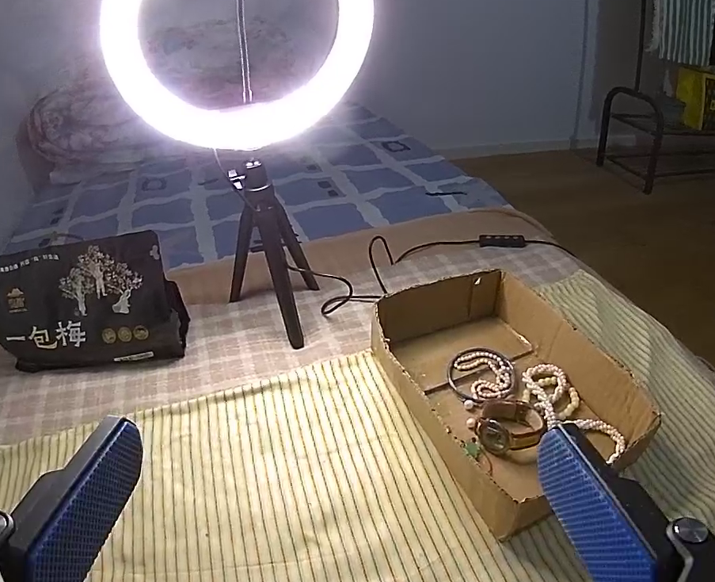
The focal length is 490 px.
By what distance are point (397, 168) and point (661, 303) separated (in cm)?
81.2

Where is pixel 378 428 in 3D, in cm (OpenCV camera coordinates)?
(2.0, 12.5, 43.4)

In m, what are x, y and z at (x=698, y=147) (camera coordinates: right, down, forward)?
(1.942, -0.799, 2.185)

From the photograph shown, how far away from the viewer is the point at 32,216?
941 mm

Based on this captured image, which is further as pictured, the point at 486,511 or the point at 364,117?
the point at 364,117

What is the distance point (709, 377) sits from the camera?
450 mm

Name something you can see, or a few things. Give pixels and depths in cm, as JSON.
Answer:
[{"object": "striped sheet", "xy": [254, 539], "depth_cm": 34.0}]

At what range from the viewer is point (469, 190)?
3.040 feet

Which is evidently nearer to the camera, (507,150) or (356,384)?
(356,384)

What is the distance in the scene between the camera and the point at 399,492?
14.79 inches

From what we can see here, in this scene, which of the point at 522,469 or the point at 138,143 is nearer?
the point at 522,469

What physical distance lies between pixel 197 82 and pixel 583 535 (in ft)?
1.50

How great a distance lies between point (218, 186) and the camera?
0.99 meters

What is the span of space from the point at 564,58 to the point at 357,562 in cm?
223.8

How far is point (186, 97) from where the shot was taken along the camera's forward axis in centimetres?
41.4

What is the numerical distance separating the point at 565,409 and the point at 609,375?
54 mm

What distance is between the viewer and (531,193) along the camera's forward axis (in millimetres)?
1734

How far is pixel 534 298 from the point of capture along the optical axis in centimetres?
49.4
